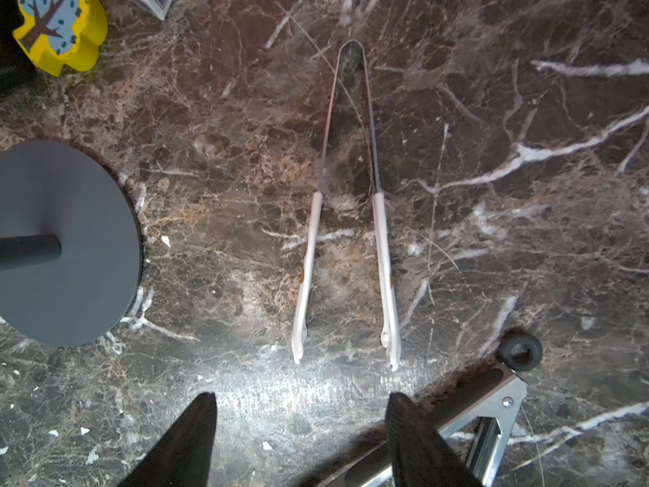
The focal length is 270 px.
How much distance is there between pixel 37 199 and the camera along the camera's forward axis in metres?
0.176

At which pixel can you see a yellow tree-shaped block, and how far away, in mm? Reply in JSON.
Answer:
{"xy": [60, 34], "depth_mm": 158}

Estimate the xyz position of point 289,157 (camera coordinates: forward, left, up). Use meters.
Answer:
(0.177, 0.024, 0.052)

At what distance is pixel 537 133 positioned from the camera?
0.175 meters

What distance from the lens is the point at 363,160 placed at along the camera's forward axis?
0.177 metres

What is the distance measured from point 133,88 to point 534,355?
0.305 m

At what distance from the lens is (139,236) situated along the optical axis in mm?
181

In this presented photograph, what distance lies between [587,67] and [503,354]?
162mm

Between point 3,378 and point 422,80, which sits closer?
point 422,80

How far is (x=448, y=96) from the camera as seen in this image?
6.83 inches

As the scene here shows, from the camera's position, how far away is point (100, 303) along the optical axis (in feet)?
0.604

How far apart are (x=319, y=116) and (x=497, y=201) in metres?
0.120

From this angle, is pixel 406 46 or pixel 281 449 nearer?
pixel 406 46

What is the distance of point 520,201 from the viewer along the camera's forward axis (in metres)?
0.178

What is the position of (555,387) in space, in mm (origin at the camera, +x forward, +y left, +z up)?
(189, -147, -87)

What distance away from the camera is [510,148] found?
0.176 m

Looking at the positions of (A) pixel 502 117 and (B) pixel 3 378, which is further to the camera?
(B) pixel 3 378

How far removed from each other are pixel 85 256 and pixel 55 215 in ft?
0.113
